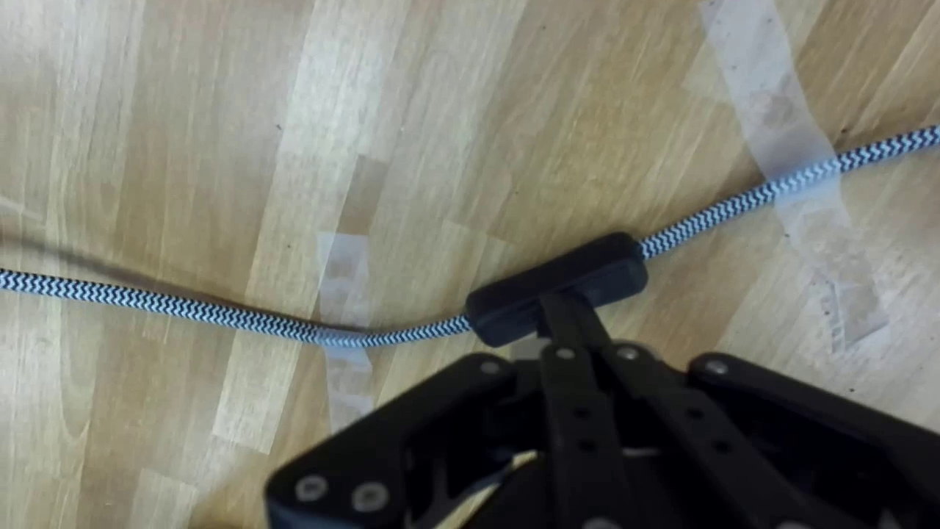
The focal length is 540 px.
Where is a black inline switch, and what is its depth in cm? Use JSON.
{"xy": [598, 272], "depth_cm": 16.0}
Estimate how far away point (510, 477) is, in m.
0.09
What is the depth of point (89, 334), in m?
0.21
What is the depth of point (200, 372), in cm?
20.8
